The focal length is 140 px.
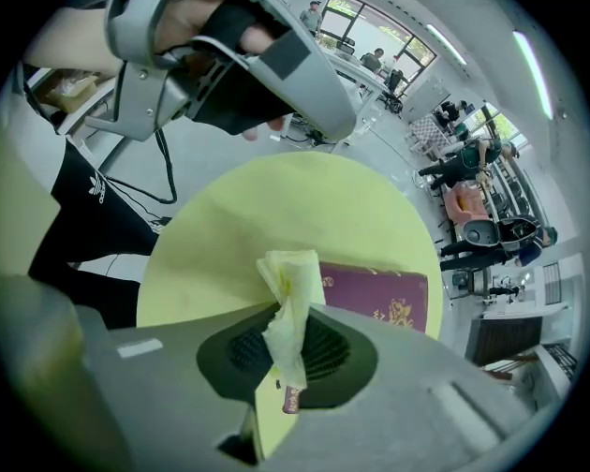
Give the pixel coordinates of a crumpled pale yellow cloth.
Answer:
(291,294)

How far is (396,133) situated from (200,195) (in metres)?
3.775

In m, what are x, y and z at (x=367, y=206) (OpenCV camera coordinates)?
(0.125, -0.050, 0.225)

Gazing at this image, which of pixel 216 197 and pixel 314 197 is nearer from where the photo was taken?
pixel 216 197

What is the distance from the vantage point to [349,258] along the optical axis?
0.189 meters

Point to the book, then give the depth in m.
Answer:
[381, 297], 0.139 m

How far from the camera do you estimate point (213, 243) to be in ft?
0.474

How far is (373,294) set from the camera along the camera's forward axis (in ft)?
0.448

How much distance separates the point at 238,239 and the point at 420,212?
7.790 feet

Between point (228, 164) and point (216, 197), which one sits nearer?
point (216, 197)

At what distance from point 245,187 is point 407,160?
10.027ft

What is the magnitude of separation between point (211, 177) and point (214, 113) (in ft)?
3.798

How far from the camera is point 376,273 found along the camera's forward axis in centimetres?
14.5

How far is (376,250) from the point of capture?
0.206 m

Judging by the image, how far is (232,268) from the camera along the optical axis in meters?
0.145

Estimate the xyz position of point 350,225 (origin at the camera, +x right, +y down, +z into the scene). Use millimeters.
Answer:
(84, -16, 204)

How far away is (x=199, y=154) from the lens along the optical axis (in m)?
0.975

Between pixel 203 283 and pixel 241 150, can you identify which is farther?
pixel 241 150

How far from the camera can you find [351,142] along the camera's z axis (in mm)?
1493
